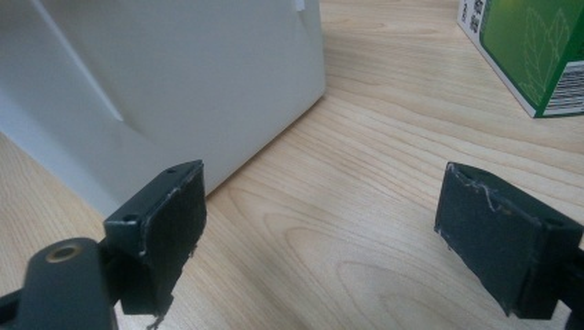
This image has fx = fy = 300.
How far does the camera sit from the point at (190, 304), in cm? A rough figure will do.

13 centimetres.

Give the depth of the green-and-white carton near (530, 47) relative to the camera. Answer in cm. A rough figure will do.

16 centimetres.

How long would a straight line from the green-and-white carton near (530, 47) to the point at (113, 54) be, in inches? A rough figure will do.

8 inches.

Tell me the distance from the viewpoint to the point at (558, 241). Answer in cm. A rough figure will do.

6 centimetres.

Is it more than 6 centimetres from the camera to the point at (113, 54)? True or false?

True.

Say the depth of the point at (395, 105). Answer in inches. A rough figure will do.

8 inches.

